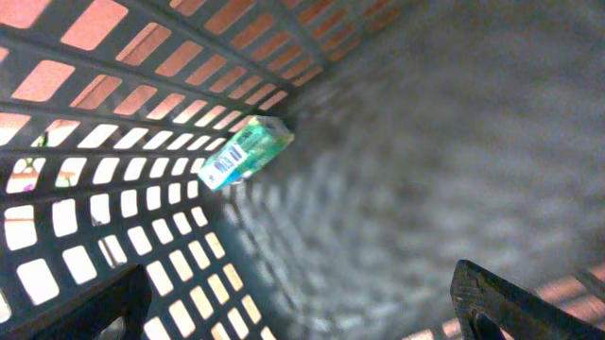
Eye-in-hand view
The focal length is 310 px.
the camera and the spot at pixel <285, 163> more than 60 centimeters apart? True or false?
false

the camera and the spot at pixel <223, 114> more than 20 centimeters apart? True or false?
true

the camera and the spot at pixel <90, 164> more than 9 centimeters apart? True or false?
true

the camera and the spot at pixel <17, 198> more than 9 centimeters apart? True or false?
true

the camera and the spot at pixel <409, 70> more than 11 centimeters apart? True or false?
true

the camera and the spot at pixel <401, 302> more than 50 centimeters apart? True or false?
false

